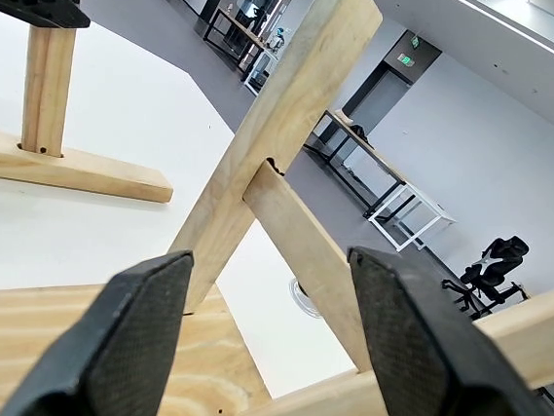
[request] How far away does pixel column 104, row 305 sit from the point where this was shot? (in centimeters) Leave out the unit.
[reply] 6.2
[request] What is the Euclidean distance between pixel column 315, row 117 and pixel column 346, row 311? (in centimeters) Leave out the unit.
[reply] 11.1
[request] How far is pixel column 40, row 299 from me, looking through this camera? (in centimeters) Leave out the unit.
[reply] 17.3
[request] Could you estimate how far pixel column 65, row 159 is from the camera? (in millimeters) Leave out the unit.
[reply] 251
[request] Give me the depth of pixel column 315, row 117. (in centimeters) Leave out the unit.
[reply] 17.9
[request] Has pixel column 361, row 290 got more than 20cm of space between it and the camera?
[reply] No
